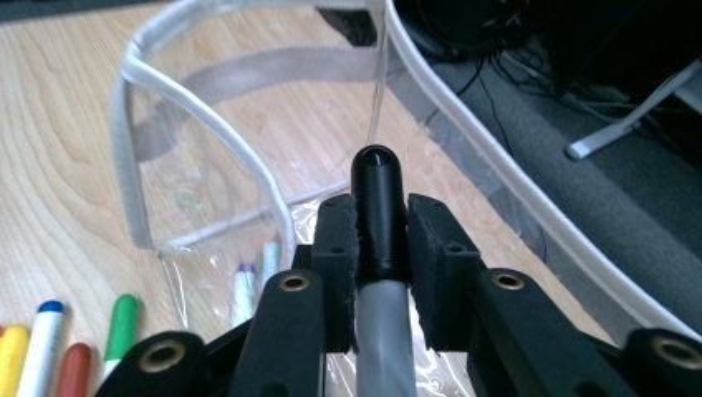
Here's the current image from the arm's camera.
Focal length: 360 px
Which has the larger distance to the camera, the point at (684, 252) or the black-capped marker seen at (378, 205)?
the point at (684, 252)
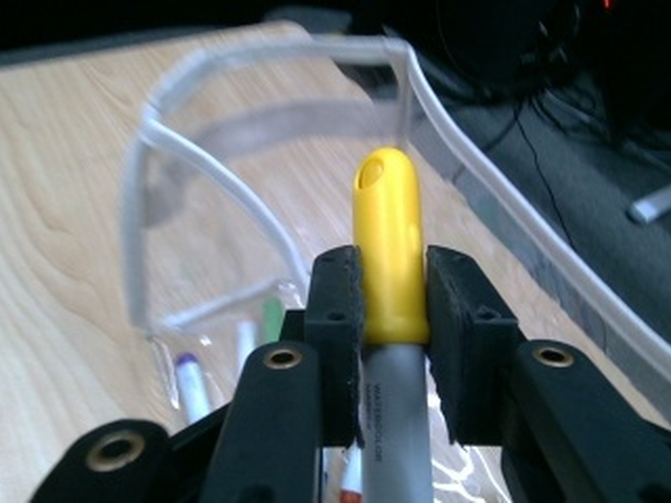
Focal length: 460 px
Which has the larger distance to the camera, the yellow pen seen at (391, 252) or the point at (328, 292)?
the yellow pen seen at (391, 252)
